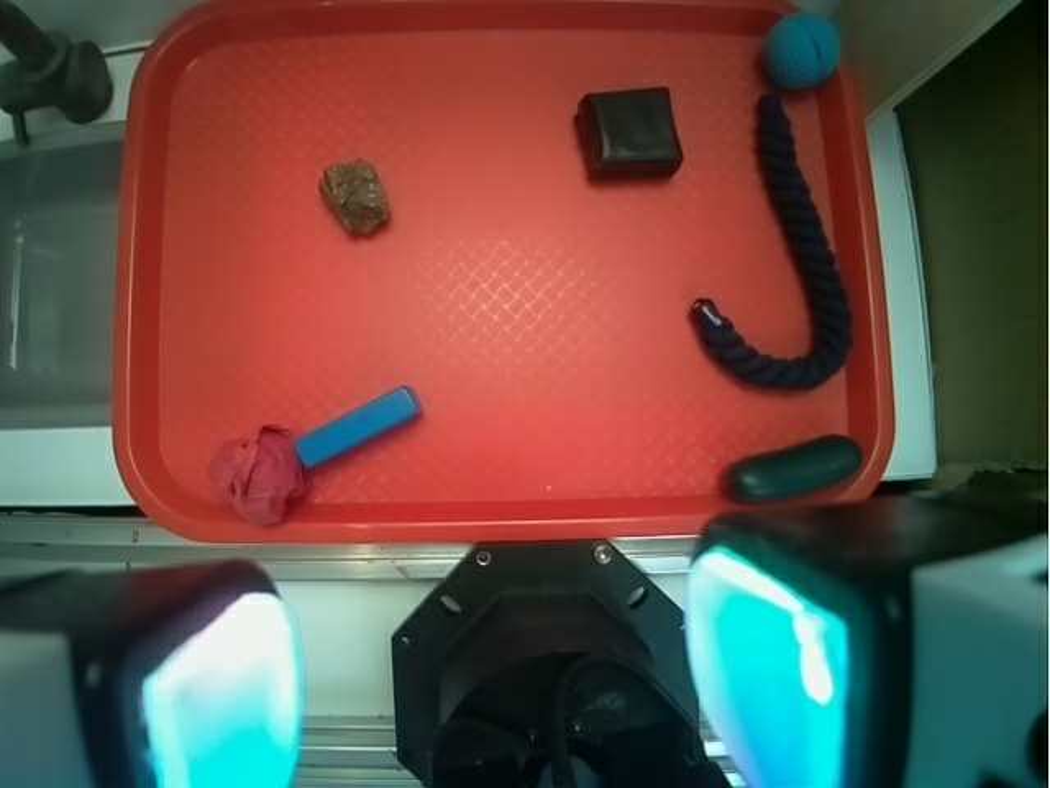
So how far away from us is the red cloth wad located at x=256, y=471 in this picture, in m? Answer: approximately 0.261 meters
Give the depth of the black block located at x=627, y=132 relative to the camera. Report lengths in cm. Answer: approximately 28.0 centimeters
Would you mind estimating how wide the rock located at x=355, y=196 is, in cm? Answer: approximately 3.2 centimeters
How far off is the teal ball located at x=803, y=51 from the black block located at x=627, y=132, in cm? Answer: approximately 11.7 centimeters
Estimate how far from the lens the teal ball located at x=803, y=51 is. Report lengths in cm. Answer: approximately 28.4 centimeters
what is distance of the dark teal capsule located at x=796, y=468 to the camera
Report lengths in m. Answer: approximately 0.277 meters
